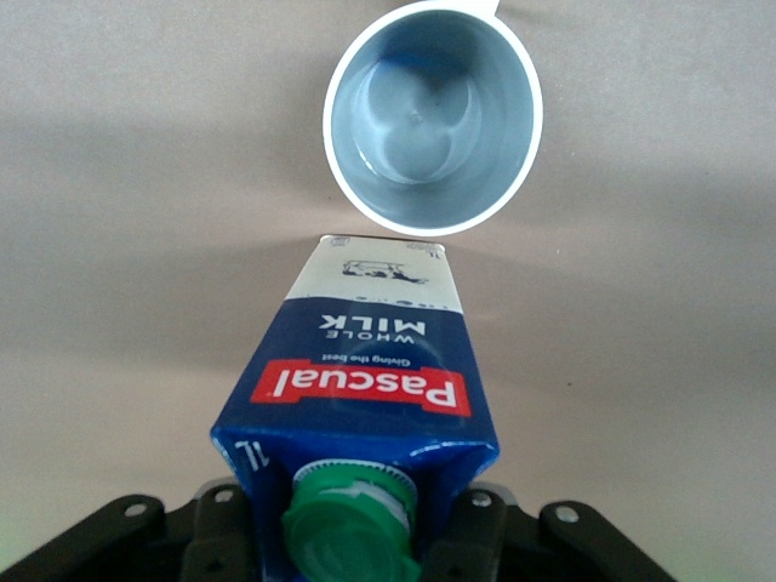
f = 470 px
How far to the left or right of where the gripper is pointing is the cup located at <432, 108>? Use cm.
3.3 cm right.

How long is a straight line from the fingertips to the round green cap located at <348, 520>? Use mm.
60 mm.

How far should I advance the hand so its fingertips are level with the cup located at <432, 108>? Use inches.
4.3 in.

